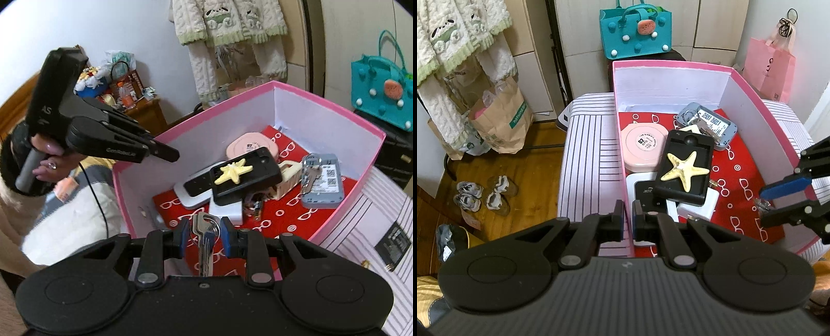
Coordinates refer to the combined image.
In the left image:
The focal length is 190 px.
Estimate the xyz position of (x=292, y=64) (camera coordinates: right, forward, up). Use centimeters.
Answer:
(56.4, 96.6, 71.9)

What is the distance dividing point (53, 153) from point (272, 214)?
263 millimetres

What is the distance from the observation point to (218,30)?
2.317 feet

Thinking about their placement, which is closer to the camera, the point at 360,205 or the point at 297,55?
the point at 360,205

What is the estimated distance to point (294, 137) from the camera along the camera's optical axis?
0.31 m

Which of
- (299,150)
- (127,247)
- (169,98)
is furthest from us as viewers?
(169,98)

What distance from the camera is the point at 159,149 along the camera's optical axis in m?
0.23

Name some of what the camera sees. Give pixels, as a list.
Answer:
- black card [394, 246]

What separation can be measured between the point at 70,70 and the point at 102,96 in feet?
3.84

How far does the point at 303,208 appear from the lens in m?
0.22

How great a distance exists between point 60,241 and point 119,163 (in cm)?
68.9

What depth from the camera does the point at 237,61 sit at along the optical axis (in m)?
1.27

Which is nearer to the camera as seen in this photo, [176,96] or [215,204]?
[215,204]

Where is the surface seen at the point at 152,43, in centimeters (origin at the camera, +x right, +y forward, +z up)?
(-37.8, 113.4, 101.2)

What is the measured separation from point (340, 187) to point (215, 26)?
2.887 ft

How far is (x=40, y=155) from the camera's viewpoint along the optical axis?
0.491ft

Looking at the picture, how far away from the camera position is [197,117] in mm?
261

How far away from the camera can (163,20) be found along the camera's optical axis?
1043 millimetres
